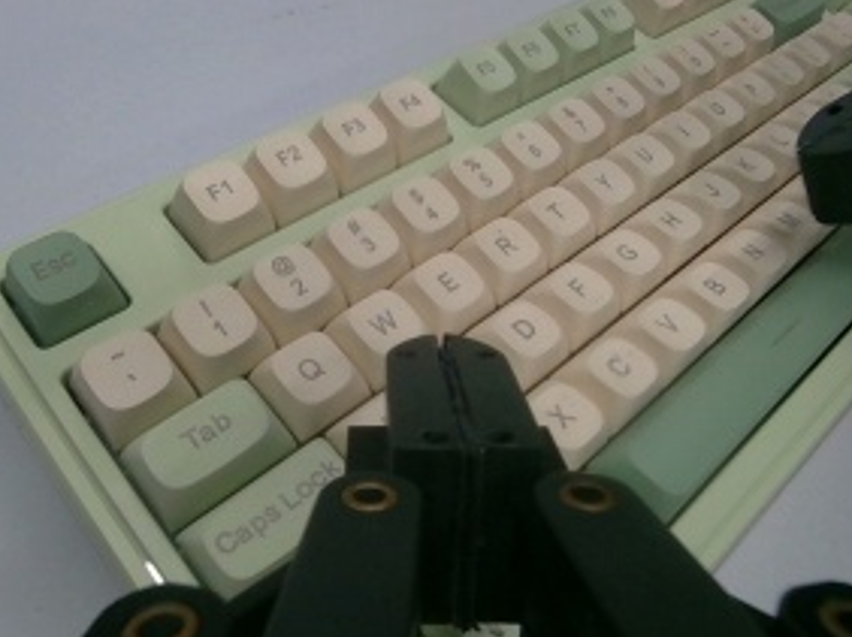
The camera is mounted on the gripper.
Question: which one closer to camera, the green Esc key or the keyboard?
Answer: green Esc key

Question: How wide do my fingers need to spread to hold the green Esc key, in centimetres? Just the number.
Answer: 1.9

